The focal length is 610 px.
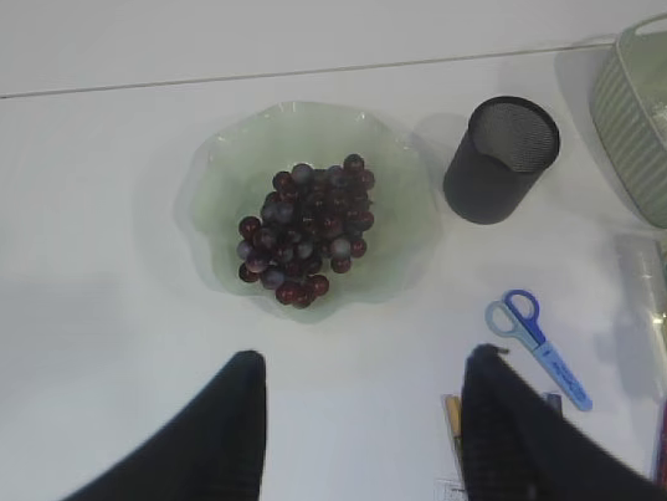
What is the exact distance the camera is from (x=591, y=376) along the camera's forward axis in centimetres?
56.2

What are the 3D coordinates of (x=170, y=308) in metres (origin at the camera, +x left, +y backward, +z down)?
(0.146, -0.558, 0.052)

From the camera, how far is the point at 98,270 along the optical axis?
1.861 ft

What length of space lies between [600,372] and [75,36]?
2.088 feet

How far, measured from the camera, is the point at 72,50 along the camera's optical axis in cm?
66.1

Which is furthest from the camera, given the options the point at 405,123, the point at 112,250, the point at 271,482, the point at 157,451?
the point at 405,123

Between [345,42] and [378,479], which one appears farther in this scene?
[345,42]

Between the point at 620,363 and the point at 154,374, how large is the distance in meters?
0.422

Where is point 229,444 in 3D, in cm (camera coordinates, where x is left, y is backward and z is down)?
(1.5, -9.1, 2.8)

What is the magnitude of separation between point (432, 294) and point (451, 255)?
4.6cm

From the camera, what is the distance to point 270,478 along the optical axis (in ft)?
1.670

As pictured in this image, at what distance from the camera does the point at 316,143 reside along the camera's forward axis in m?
0.609

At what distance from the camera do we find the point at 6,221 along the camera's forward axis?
57.9cm

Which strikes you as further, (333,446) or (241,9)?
(241,9)

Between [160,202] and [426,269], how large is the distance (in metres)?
0.266

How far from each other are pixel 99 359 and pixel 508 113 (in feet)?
1.398

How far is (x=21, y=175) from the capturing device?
0.599 metres

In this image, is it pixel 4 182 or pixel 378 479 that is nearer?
pixel 378 479

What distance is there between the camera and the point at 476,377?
0.108 m

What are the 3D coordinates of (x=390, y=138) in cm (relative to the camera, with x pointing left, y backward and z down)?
(-5.6, -58.9, -10.9)

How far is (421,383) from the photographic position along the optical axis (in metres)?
0.547

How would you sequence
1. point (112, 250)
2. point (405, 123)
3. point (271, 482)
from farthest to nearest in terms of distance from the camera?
1. point (405, 123)
2. point (112, 250)
3. point (271, 482)

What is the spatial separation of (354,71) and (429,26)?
11.6 cm
